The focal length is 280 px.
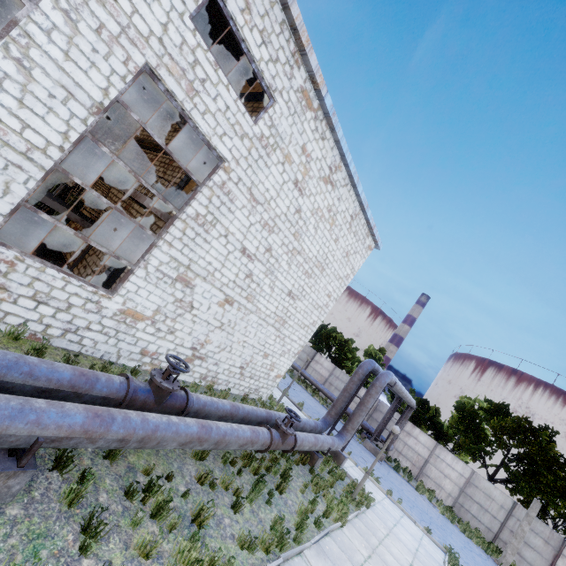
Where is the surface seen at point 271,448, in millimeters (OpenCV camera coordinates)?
(-342, 4752, 8109)

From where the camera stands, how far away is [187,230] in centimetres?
863

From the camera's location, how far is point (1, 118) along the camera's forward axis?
208 inches

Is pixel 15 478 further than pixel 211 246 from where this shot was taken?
No

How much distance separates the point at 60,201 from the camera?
11773 mm

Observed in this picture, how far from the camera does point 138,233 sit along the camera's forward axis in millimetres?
10938

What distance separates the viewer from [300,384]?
95.8 feet

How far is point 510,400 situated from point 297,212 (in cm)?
8889

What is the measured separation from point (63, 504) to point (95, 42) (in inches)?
326

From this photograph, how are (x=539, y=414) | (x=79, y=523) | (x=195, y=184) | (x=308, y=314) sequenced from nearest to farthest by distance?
1. (x=79, y=523)
2. (x=195, y=184)
3. (x=308, y=314)
4. (x=539, y=414)

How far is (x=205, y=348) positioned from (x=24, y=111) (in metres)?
8.38

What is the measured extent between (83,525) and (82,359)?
483 cm

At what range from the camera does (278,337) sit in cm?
1405

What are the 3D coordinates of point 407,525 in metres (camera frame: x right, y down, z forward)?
(5.74, 11.22, 13.08)

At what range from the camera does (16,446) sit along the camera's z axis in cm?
353

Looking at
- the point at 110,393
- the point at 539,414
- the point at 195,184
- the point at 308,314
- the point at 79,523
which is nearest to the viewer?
the point at 79,523

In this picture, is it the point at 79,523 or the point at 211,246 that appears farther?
the point at 211,246

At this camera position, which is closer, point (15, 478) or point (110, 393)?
point (15, 478)

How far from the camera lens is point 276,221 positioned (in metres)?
10.9

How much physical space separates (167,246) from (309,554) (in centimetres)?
869

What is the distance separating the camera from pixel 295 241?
12086 mm

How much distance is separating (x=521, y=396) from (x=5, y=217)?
9660 centimetres

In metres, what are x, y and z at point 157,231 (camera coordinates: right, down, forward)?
(-4.55, -1.88, 10.30)
